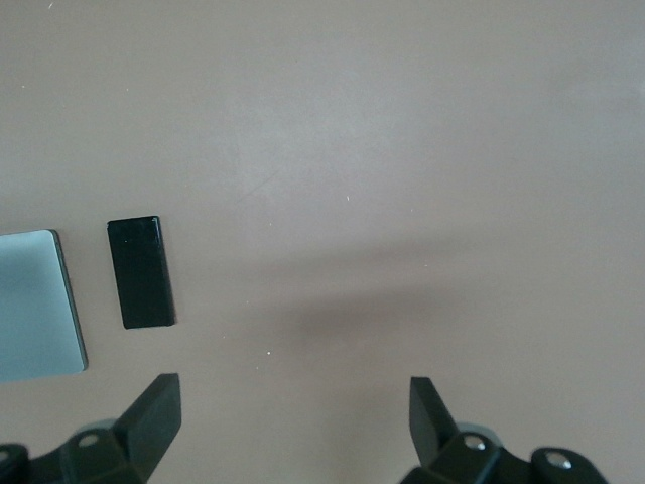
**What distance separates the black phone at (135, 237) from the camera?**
54.3 cm.

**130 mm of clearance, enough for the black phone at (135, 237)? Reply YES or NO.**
YES.

